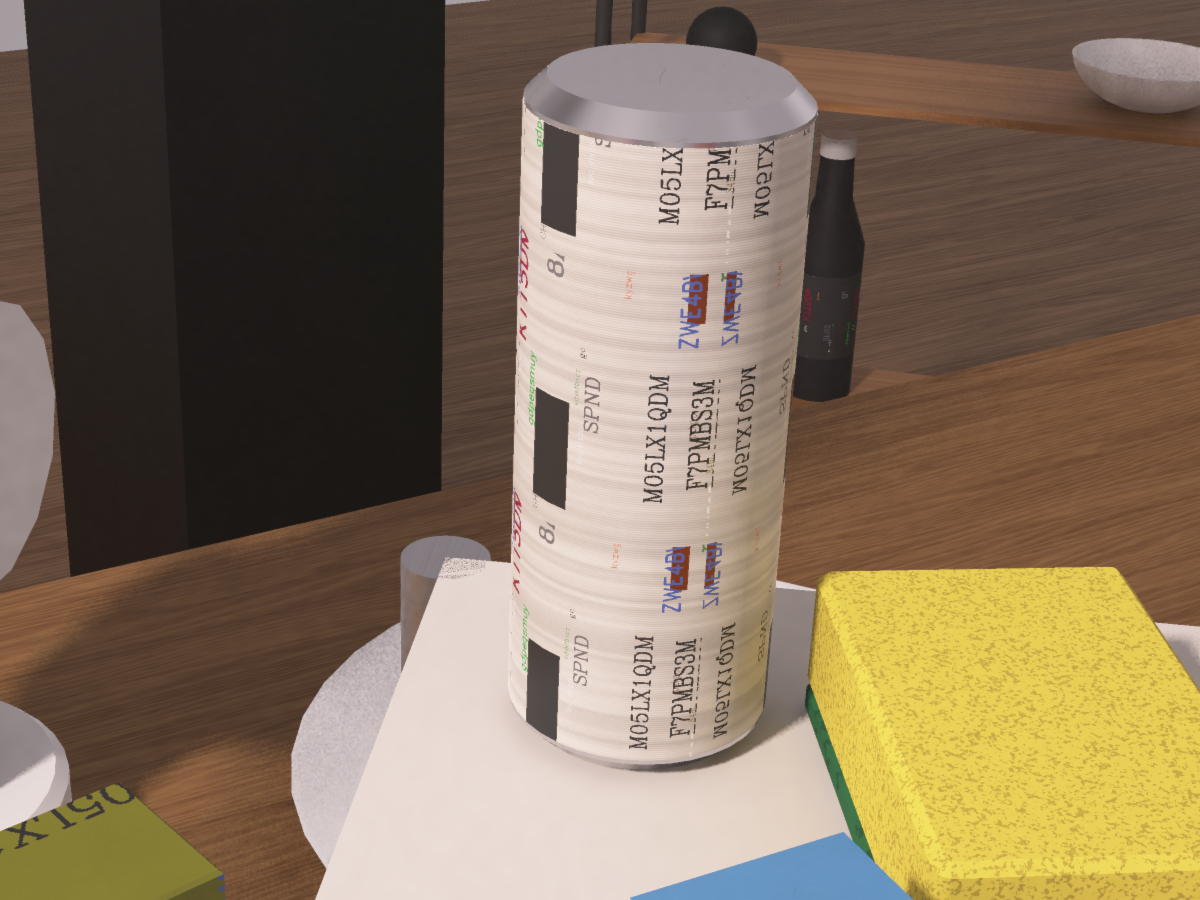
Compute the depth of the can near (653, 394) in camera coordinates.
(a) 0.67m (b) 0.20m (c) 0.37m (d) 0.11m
(c)

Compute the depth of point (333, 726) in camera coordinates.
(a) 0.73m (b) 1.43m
(a)

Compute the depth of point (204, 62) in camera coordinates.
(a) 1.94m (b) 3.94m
(a)

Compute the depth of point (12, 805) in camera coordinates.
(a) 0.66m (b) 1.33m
(a)

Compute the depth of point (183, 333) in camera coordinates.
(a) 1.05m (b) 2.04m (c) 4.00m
(b)

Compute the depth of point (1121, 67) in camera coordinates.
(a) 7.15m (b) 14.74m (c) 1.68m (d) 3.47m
(c)

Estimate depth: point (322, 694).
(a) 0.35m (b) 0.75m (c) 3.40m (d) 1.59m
(b)

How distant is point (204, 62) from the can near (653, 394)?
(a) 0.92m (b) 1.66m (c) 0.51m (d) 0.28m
(b)

